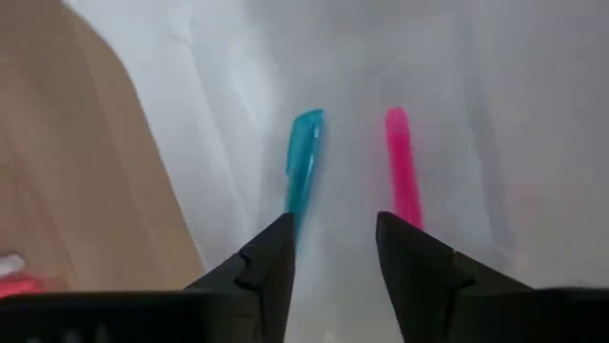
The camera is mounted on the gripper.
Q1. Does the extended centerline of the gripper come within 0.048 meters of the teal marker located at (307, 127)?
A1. yep

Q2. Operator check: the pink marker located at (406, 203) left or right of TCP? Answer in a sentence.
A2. Measured against the claw, the pink marker located at (406, 203) lies right.

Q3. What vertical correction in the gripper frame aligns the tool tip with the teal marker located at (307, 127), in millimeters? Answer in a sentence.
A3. The up/down move of the end effector in its own frame that lines it up with the teal marker located at (307, 127) is 25 millimeters up.

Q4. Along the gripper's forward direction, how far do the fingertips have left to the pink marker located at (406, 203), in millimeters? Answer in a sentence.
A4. The forward distance from the fingertips along the gripper's axis to the pink marker located at (406, 203) is 47 millimeters.

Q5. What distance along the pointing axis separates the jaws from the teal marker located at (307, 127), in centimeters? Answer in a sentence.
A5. Only counting the approach direction, the teal marker located at (307, 127) is forward of the fingertip plane by 4.8 centimeters.

